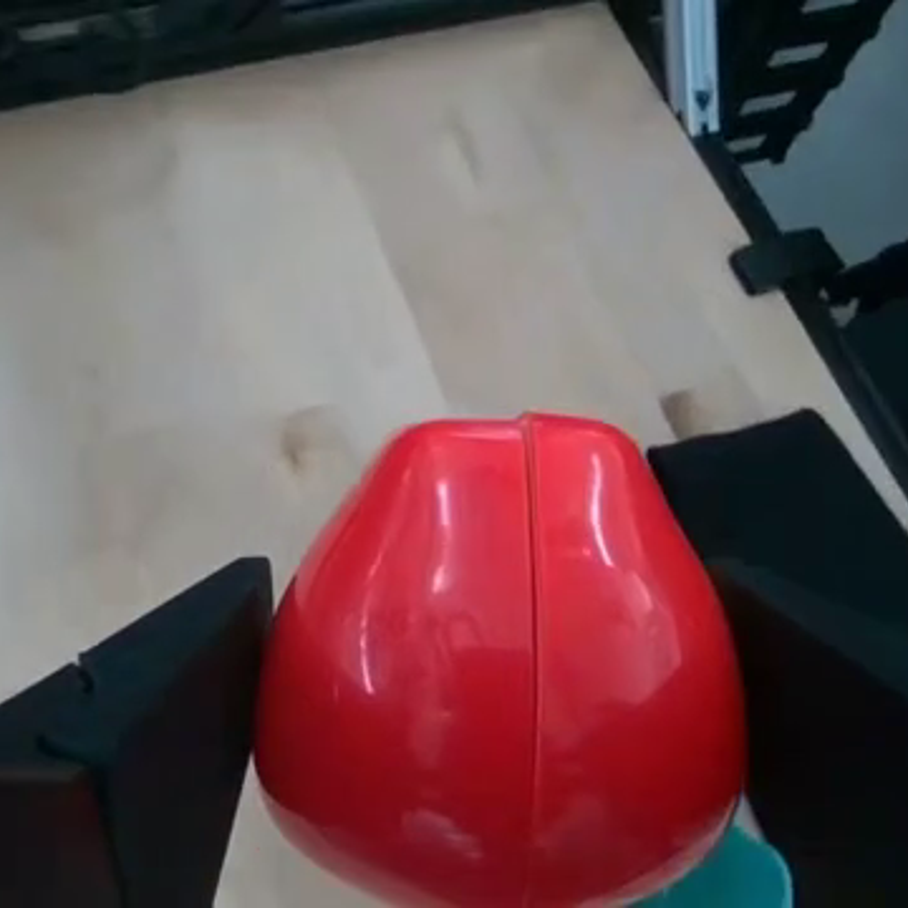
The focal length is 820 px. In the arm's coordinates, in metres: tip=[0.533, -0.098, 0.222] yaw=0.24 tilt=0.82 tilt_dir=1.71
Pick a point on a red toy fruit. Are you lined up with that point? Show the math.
Red toy fruit: at (503, 732)
Where the gripper would land if it went straight down: (503, 604)
Error right in the image ≈ -0.005 m
Error up in the image ≈ -0.020 m
Image right, in the arm's axes = (cos(yaw), sin(yaw)) = (cos(0.24), sin(0.24)) = (0.971, 0.238)
Image up, in the arm's axes = (-sin(yaw), cos(yaw)) = (-0.238, 0.971)
Move = error right * image right + error up * image up = -0.005 * (0.971, 0.238) + (-0.020) * (-0.238, 0.971) = (0.000, -0.021) m
Goal = tip + move = (0.533, -0.098) + (0.000, -0.021) = (0.533, -0.119) m
Distance to move = sqrt(0.000^2 + (-0.021)^2) = 0.021 m
Lined up (within 0.02 m)? 0.021 >= 0.02, so no
